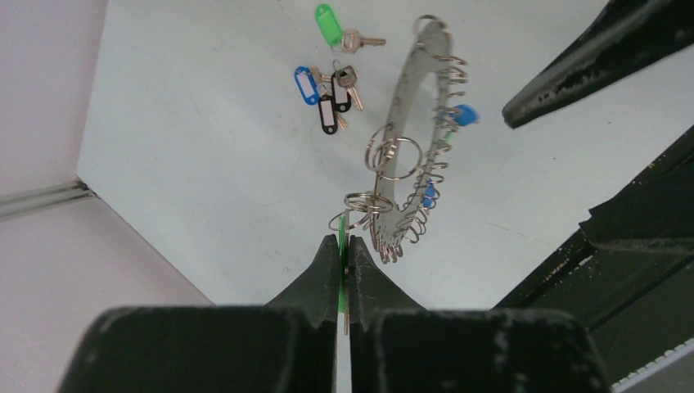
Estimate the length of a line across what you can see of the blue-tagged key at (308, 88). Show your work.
Actual size ≈ 4.8 cm
Opposite edges: (299, 67), (315, 104)
Size in the image = √((315 − 299)² + (104 − 67)²) = 40 px
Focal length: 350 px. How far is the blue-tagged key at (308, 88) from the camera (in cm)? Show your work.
Distance from the camera = focal length × actual size ÷ size in the image = 350 × 4.8 ÷ 40 = 42.0 cm
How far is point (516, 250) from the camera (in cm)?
39.3
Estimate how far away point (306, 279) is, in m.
0.092
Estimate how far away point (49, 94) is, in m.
0.560
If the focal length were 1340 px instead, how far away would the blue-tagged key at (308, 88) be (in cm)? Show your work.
Distance from the camera = focal length × actual size ÷ size in the image = 1340 × 4.8 ÷ 40 = 160.8 cm
